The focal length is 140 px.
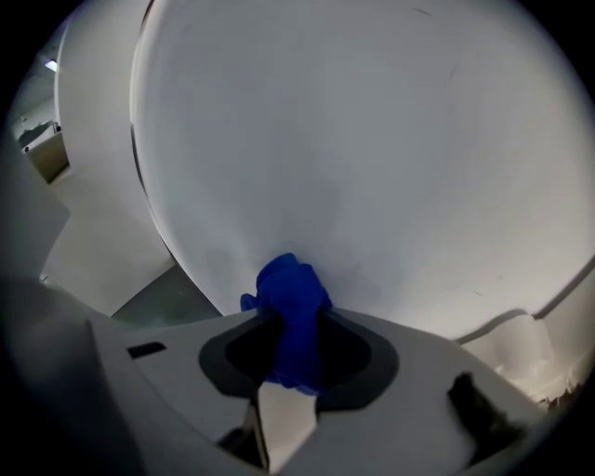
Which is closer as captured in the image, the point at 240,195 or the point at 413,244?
the point at 413,244

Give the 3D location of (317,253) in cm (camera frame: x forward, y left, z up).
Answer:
(9.9, -1.3, -1.2)

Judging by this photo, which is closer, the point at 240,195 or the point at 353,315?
the point at 353,315

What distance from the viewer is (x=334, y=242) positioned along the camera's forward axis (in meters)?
0.087

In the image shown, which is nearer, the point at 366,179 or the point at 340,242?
the point at 366,179

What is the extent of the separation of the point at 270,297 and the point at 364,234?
0.077 metres

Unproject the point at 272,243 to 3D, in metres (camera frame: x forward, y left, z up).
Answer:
(0.117, 0.022, -0.005)

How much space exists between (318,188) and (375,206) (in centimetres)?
3.2

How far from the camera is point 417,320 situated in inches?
3.10

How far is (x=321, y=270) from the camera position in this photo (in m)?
0.104

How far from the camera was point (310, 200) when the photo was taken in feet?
0.267

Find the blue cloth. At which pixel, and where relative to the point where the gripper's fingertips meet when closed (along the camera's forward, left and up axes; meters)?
[292, 312], offset (-0.015, -0.002, 0.000)

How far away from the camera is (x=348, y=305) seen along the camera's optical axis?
0.108m

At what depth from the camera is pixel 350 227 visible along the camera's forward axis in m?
0.077

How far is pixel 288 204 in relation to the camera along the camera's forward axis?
0.091 m

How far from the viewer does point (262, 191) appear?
96mm

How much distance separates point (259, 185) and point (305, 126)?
0.050 m

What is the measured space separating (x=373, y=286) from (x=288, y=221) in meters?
0.075
